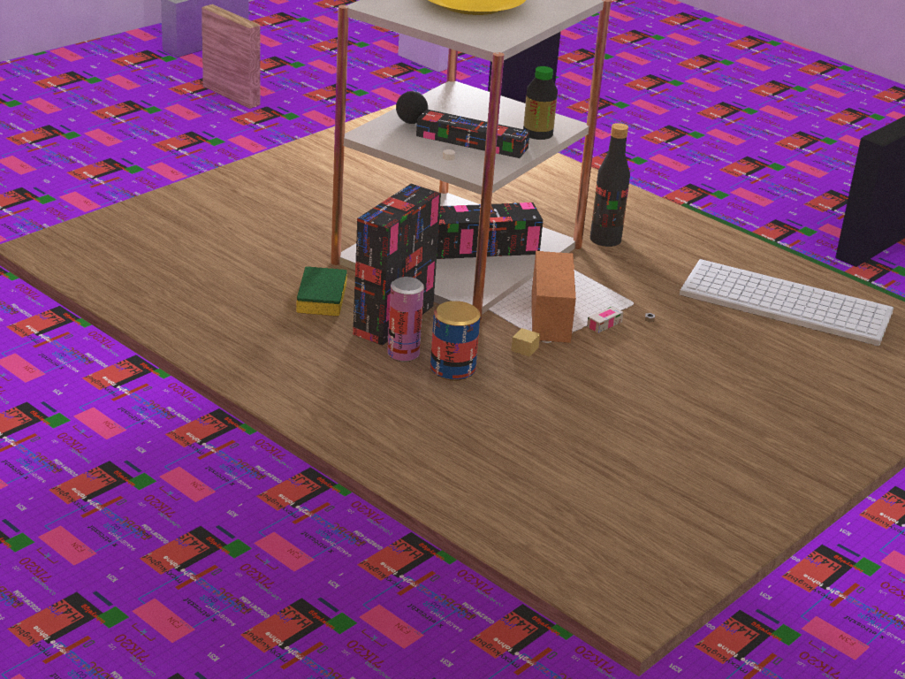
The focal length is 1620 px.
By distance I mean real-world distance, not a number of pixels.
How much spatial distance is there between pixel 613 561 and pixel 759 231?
2.833m

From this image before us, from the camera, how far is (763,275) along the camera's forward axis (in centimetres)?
294.4

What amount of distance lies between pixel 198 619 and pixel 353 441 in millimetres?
983

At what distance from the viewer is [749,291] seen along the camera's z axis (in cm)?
288.3

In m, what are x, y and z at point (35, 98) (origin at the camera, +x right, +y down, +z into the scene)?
(-1.389, -0.803, 5.392)

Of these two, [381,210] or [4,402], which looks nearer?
[381,210]

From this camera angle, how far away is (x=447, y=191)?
314.6cm

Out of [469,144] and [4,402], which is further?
[4,402]

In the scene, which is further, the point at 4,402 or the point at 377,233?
the point at 4,402

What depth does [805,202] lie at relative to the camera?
200.60 inches

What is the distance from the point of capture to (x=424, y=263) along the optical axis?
8.906 ft

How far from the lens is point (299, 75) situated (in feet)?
18.730

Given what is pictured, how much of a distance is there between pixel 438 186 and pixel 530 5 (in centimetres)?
56.7

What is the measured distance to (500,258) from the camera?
9.615 ft

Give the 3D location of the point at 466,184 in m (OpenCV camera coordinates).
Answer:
(0.023, -0.256, 2.666)

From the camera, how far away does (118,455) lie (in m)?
3.709

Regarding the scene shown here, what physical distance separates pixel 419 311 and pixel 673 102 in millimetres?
3326
